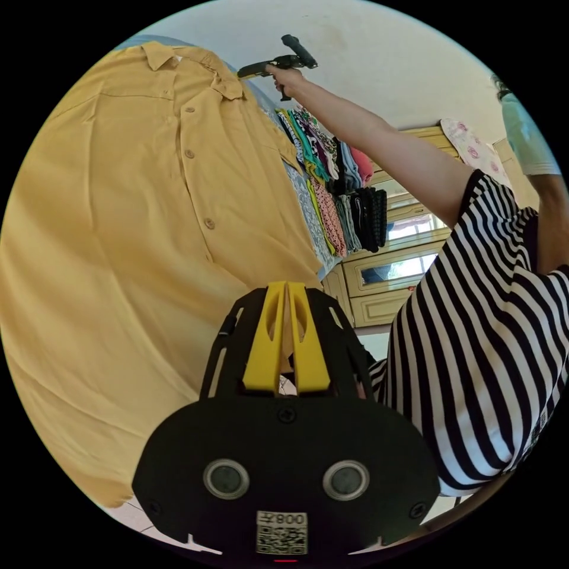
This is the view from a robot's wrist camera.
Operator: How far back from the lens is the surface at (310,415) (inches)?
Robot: about 1.8 inches
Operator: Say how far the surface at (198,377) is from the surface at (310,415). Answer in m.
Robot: about 0.134 meters
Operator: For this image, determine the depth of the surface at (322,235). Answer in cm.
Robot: about 71.2 centimeters
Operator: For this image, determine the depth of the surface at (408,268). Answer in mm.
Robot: about 1486 millimeters
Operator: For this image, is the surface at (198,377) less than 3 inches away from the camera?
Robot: no
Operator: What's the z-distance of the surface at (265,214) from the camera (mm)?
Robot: about 314 millimeters
